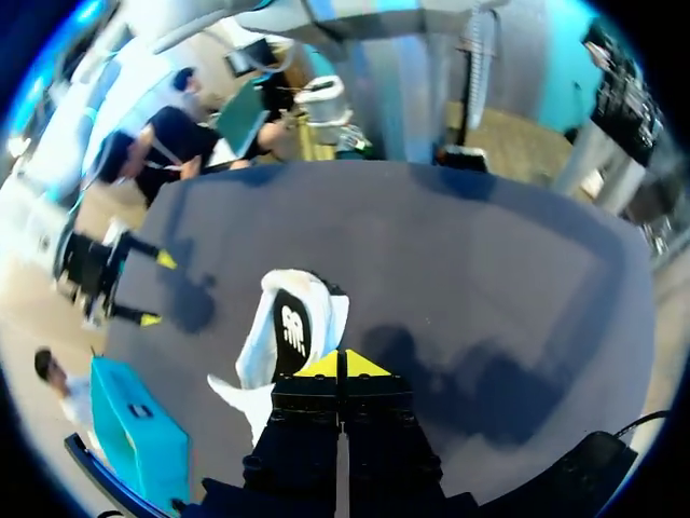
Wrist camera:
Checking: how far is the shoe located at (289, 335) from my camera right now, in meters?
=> 0.261 m
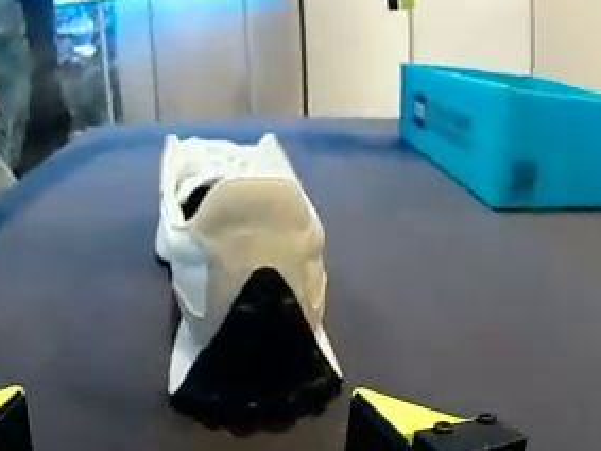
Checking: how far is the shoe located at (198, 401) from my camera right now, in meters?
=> 0.206 m
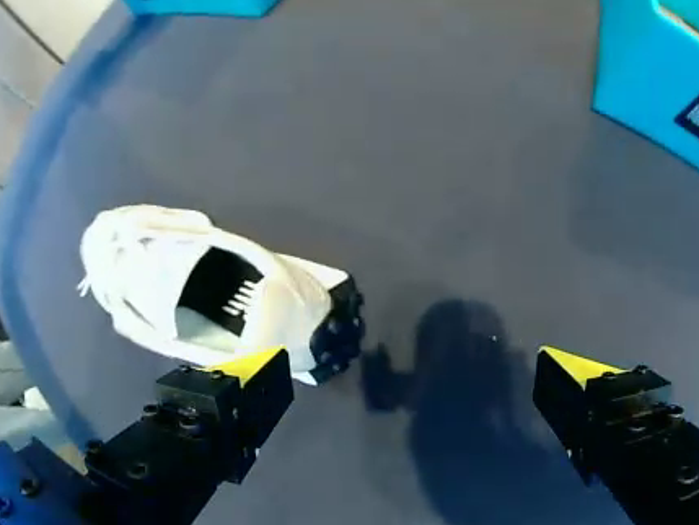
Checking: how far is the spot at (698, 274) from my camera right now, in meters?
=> 0.204 m
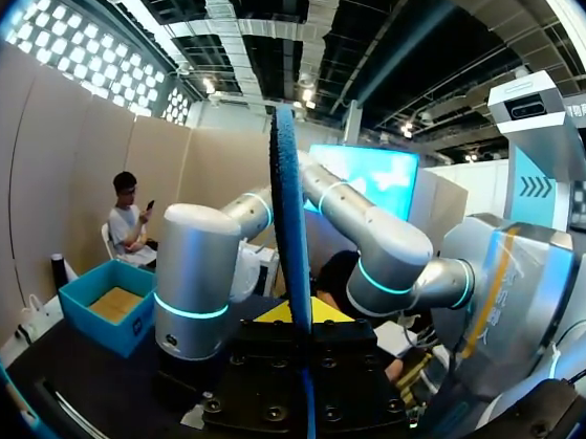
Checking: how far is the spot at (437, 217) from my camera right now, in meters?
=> 2.219 m
